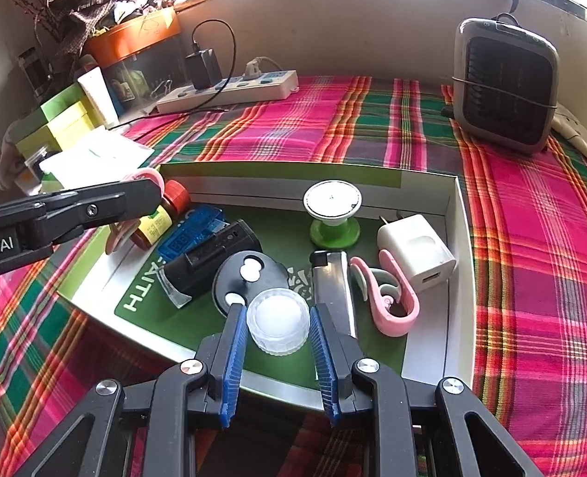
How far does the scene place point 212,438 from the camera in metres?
0.11

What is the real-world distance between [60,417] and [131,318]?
99 mm

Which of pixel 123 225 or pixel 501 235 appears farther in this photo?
pixel 501 235

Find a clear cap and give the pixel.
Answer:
(278, 321)

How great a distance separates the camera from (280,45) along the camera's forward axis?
47.8 centimetres

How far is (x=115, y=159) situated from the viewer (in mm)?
315

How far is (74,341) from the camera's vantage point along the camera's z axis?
16.1 cm

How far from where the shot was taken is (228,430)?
11.7 cm

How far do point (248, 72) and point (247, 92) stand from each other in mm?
50

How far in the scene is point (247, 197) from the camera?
22.3cm

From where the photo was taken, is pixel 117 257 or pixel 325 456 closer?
pixel 325 456

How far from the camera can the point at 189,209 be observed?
235mm

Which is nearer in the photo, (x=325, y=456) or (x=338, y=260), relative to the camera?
(x=325, y=456)

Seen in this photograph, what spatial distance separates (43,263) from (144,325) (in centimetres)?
20.1

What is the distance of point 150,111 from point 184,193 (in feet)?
1.37

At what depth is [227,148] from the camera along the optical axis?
29.8cm

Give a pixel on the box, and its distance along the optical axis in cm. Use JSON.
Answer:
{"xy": [461, 226], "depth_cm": 14.2}

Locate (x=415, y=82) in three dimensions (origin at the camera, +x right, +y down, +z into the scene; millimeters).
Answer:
(199, -248, 377)

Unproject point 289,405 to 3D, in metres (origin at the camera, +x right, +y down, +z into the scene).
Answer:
(-0.001, 0.066, 0.099)
